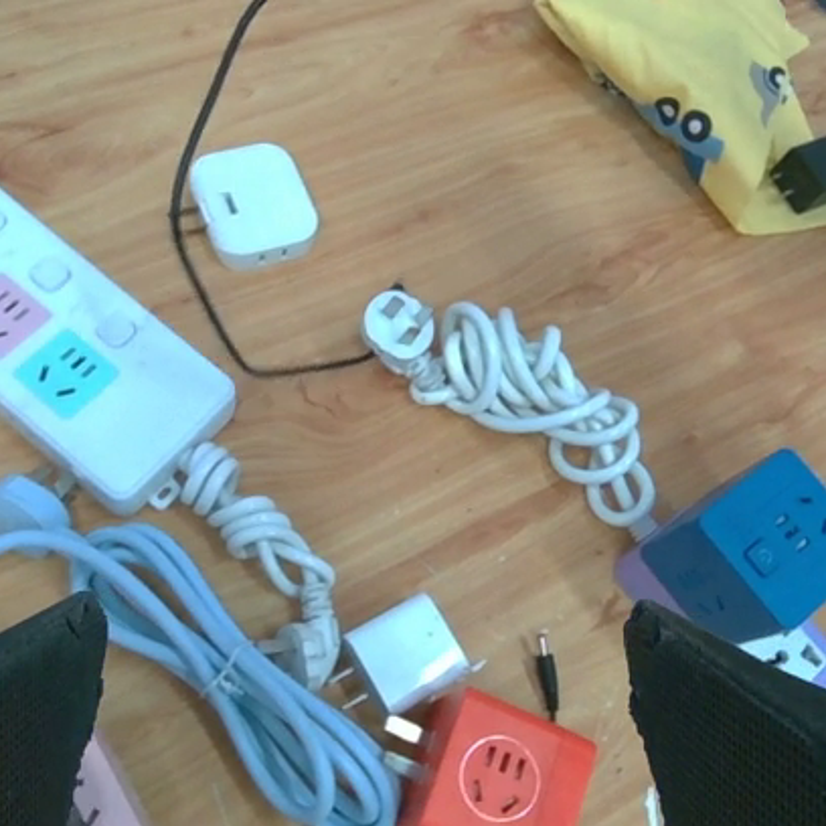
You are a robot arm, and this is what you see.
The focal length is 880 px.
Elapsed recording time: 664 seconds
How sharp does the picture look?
The picture is a little soft and grainy, though the objects are still easy to make out.
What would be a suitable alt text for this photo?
Power strips, plug adapters and bundled cables lie spread out on a wooden surface between two dark gripper fingers.
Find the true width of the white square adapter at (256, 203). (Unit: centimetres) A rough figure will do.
6 cm or so.
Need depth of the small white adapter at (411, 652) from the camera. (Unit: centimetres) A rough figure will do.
Close to 38 cm.
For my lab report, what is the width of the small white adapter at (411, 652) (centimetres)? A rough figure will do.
roughly 4 cm
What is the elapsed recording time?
The elapsed recording time is 664 seconds.
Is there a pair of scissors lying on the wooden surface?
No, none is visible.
